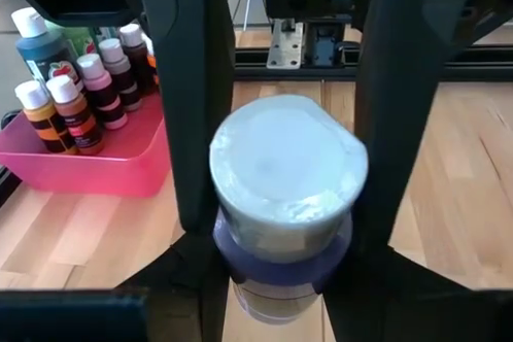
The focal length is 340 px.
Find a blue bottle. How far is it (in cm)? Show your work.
Location: (42, 45)
Endpoints: (27, 63), (66, 41)
Size in pixels = √((66 - 27)² + (63 - 41)²) = 45 px
Physical size ≈ 4.9 cm
Distance from the camera = focal length · physical size / size in pixels = 340 · 4.9 / 45 = 37.0 cm
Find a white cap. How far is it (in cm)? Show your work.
Location: (28, 20)
Endpoints: (24, 9), (33, 36)
Size in pixels = √((33 - 24)² + (36 - 9)²) = 28 px
Physical size ≈ 2.9 cm
Distance from the camera = focal length · physical size / size in pixels = 340 · 2.9 / 28 = 35.2 cm
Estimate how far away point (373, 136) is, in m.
0.061
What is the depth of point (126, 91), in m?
0.461
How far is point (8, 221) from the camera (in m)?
0.362
